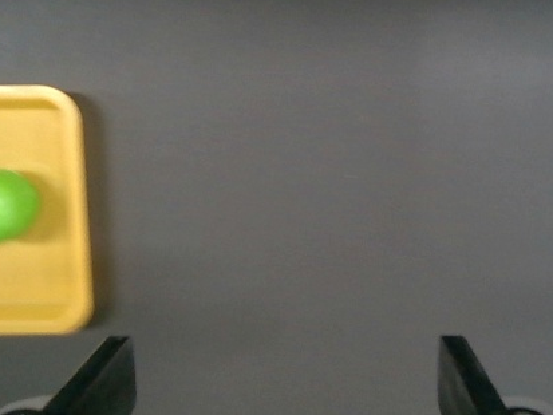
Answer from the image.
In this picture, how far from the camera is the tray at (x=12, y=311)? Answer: Somewhere near 23.7 in.
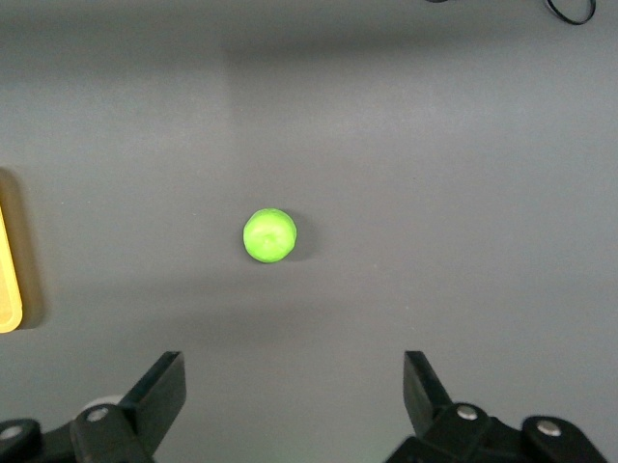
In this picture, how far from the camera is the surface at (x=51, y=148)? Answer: Somewhere near 22.1 in.
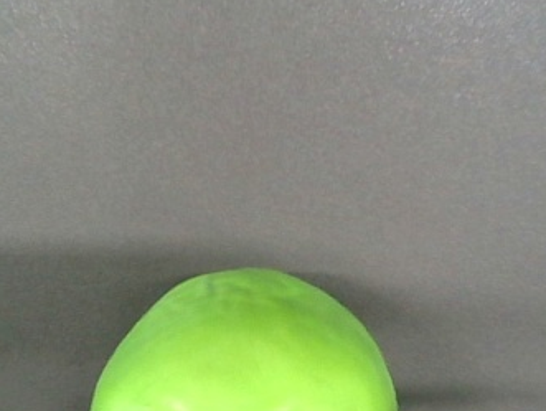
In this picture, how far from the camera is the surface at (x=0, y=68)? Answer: Somewhere near 7.3 in.
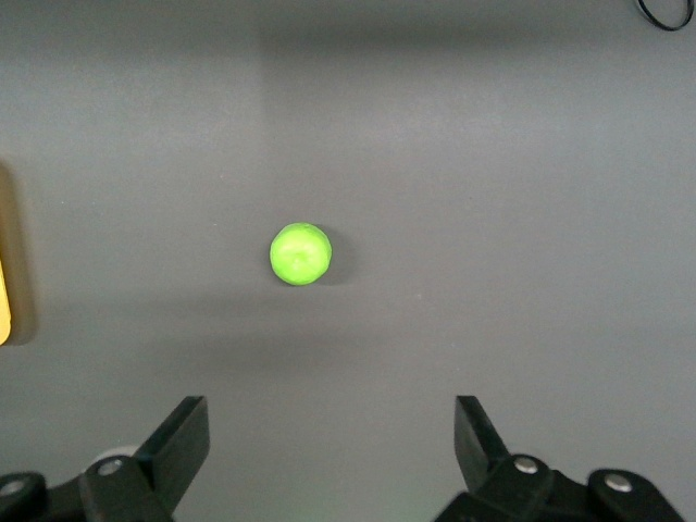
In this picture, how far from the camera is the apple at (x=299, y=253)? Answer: Somewhere near 19.7 in.
